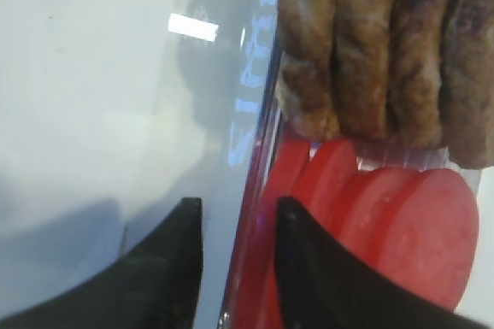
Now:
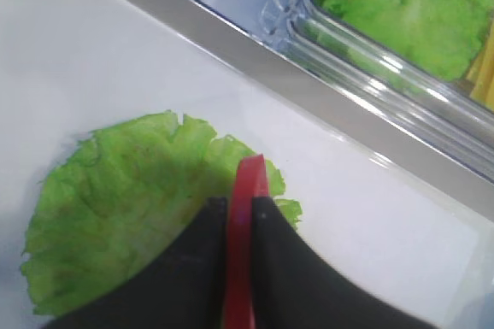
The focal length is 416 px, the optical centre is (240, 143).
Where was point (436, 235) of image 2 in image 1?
out of view
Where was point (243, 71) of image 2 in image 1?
out of view
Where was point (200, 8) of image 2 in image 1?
out of view
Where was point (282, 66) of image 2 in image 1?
out of view
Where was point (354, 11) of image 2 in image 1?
out of view
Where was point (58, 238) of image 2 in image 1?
out of view
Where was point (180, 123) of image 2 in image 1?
out of view
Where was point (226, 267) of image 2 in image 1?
on the gripper
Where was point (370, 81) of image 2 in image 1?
out of view
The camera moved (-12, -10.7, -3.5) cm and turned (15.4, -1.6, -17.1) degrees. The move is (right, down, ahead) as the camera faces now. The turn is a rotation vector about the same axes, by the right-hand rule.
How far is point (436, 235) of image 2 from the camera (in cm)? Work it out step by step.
In image 1: out of view, so can't triangulate
Estimated depth ~ 23.1 cm
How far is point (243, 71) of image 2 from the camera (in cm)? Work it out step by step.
In image 1: out of view, so can't triangulate
Estimated depth ~ 22.2 cm
